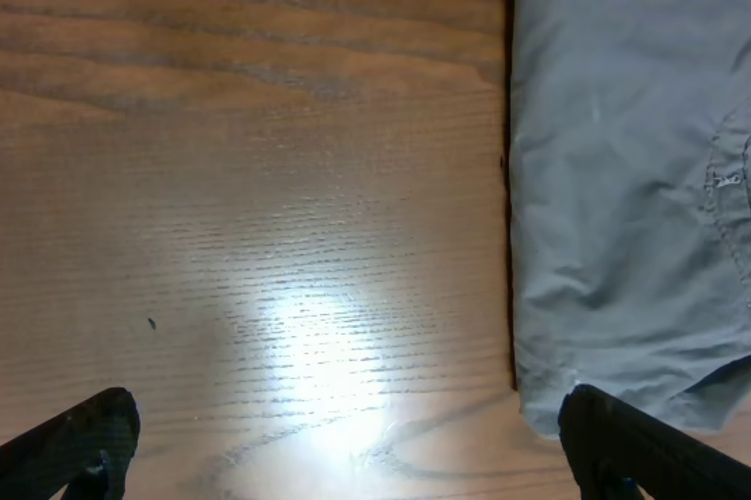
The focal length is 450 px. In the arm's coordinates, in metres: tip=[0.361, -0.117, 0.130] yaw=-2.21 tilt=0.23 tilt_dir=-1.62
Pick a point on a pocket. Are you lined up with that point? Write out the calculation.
Pocket: pixel (741, 171)
Where the gripper would land: (296, 228)
Error right in the picture ≈ 0.259 m
Error up in the picture ≈ 0.024 m
Picture right, in the arm's axes = (cos(yaw), sin(yaw)) = (cos(-2.21), sin(-2.21)) = (-0.597, -0.803)
Picture up, in the arm's axes = (-sin(yaw), cos(yaw)) = (0.803, -0.597)
Move = error right × picture right + error up × picture up = 0.259 × (-0.597, -0.803) + 0.024 × (0.803, -0.597) = (-0.135, -0.222) m
New position = tip + move = (0.361, -0.117) + (-0.135, -0.222) = (0.226, -0.339) m
Distance to move = √((-0.135)² + (-0.222)²) = 0.260 m
Lined up (within 0.02 m)? 0.260 ≥ 0.02, so no
